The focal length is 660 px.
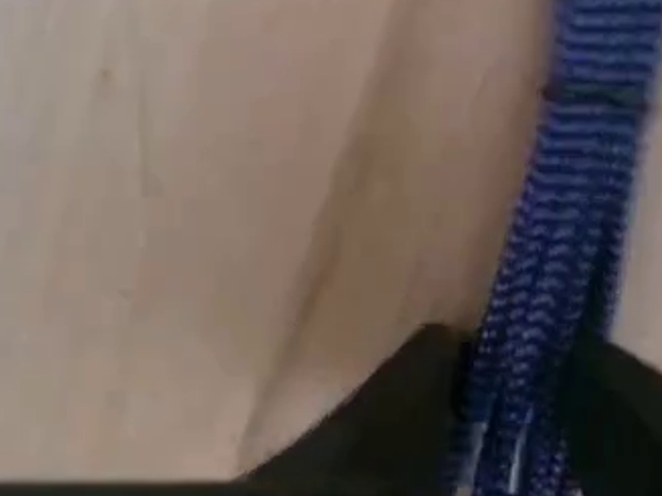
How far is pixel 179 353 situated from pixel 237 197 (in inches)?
0.89

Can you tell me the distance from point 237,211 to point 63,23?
28mm

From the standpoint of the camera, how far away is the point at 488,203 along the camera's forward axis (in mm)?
87

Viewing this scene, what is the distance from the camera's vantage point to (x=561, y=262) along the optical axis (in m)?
0.083

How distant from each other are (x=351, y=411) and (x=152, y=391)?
3.2 cm

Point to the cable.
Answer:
[590, 116]

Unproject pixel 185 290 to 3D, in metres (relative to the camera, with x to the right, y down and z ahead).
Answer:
(-0.018, 0.005, 0.088)

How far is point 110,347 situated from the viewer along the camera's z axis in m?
0.090

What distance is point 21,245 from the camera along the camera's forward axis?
0.281ft

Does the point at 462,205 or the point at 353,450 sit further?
the point at 462,205

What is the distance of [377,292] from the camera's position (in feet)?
0.295

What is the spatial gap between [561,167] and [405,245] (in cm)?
2.3

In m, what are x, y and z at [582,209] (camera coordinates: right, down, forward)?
(0.033, -0.005, 0.082)

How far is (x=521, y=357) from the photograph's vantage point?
0.087 meters

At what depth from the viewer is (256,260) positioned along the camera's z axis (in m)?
0.088

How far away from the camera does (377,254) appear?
3.48 inches
